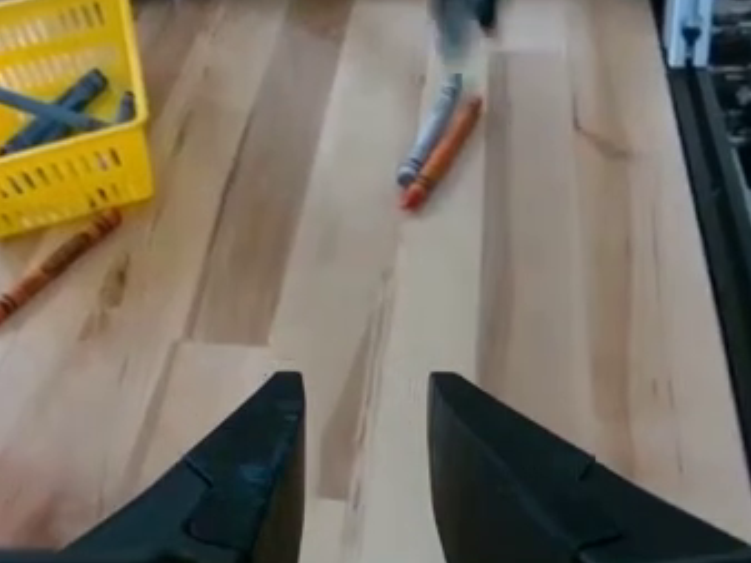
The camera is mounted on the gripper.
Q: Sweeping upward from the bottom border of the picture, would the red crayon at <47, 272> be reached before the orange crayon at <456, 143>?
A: yes
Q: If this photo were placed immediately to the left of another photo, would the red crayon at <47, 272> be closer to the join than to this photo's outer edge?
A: no
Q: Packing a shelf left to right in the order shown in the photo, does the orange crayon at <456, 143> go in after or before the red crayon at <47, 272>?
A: after
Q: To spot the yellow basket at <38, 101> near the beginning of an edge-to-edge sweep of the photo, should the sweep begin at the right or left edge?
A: left
